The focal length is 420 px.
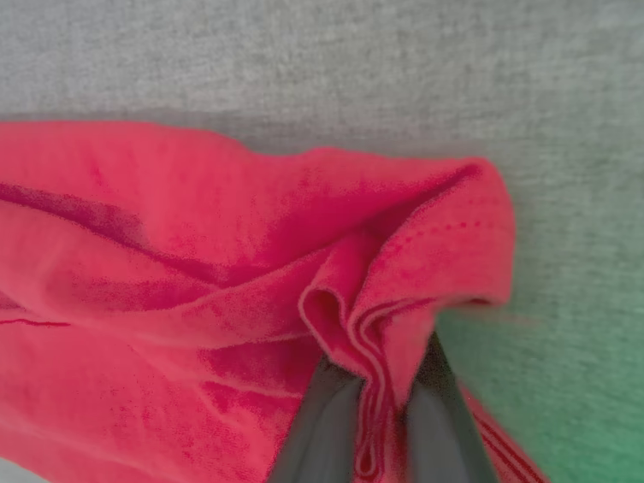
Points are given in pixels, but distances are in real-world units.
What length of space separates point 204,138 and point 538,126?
0.070 metres

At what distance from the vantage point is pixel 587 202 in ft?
0.209

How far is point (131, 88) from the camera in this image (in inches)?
4.30

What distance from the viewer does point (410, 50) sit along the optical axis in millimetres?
72

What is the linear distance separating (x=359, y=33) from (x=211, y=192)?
4.7cm

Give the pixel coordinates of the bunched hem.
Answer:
[416, 262]

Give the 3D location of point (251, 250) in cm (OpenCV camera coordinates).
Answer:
(-1.6, 0.2, 9.7)

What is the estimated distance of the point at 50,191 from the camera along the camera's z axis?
131 millimetres

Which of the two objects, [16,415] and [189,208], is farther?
[16,415]

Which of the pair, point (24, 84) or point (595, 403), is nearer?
point (595, 403)

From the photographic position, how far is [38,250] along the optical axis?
12.8cm

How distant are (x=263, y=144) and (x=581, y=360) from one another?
7.6cm

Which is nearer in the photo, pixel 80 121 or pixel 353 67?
pixel 353 67

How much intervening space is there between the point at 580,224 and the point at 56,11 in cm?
14.0

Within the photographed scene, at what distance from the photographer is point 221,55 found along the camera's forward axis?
9.3 cm

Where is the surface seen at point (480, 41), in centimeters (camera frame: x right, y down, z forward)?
(2.6, -3.3, 6.6)

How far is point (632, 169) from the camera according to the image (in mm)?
59

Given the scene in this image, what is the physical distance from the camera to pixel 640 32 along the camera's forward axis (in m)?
0.055
